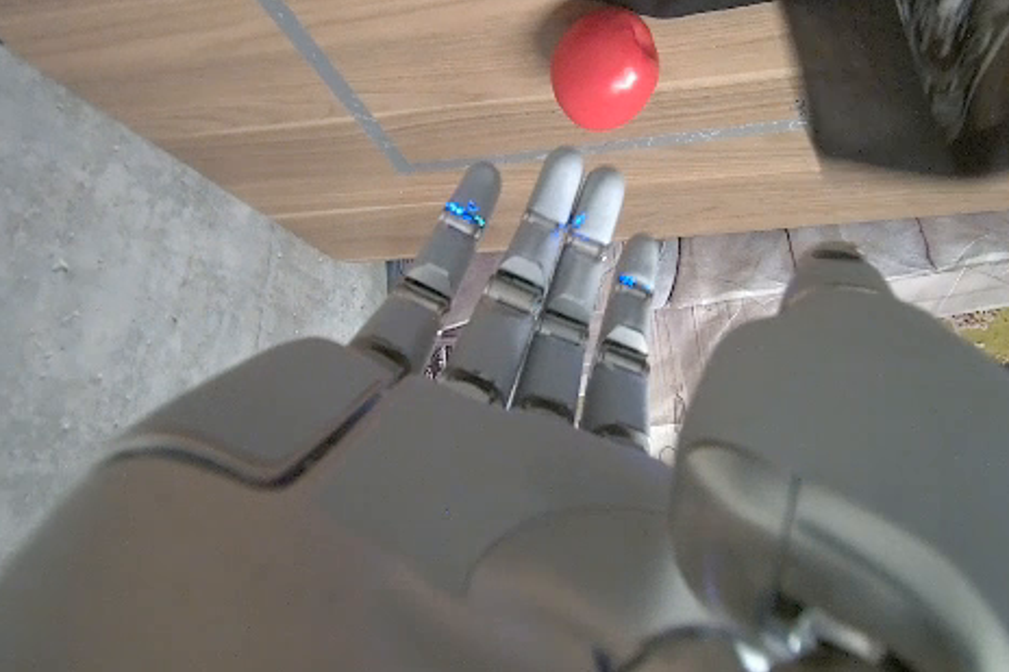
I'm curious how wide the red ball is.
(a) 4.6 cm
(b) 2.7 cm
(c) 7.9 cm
(c) 7.9 cm
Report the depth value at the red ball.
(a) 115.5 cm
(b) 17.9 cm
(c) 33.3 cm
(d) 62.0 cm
(c) 33.3 cm
